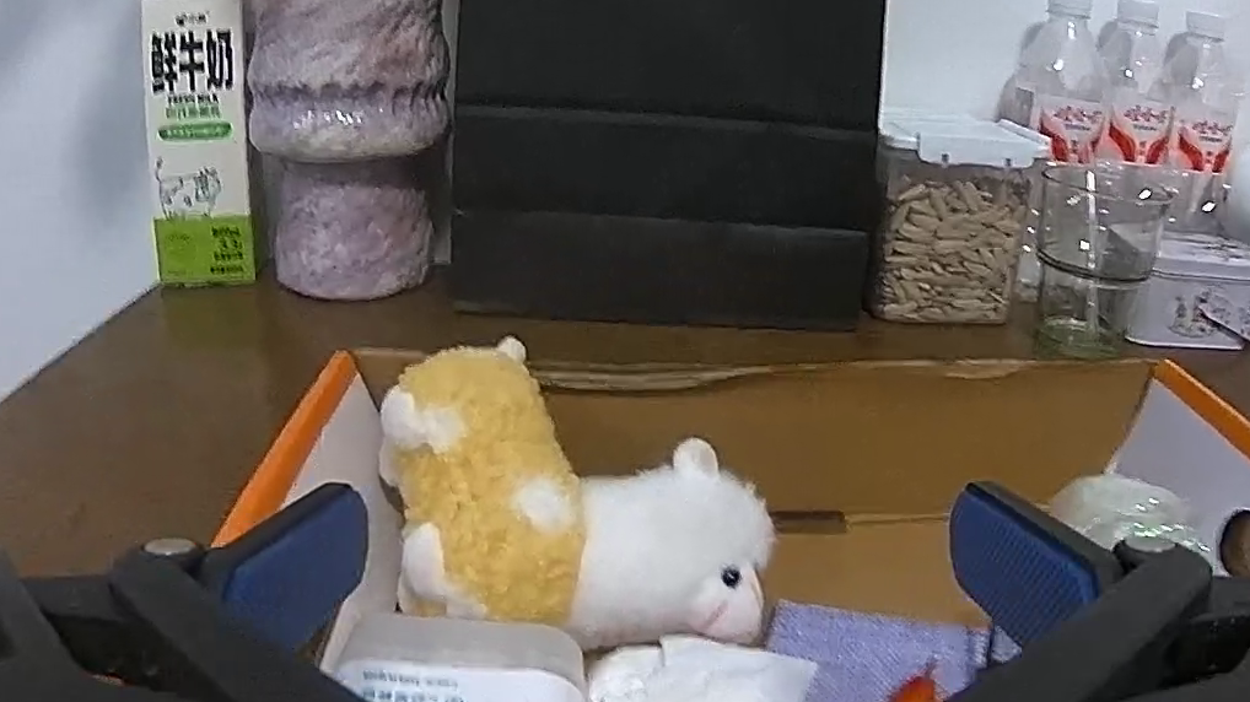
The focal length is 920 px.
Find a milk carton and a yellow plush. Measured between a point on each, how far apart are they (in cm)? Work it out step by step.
Milk carton: pixel (193, 5), depth ≈ 52.9 cm
Yellow plush: pixel (494, 543), depth ≈ 24.8 cm
Offset across the image ≈ 35.9 cm
Depth offset = 52.9 - 24.8 = 28.1 cm
Distance = √(offset across the image² + depth offset²) = √(35.9² + 28.1²) = 45.6 cm
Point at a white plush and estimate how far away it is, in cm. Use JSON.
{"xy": [678, 543], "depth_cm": 27.0}
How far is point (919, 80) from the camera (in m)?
0.64
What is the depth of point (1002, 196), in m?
0.55
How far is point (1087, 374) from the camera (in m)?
0.34
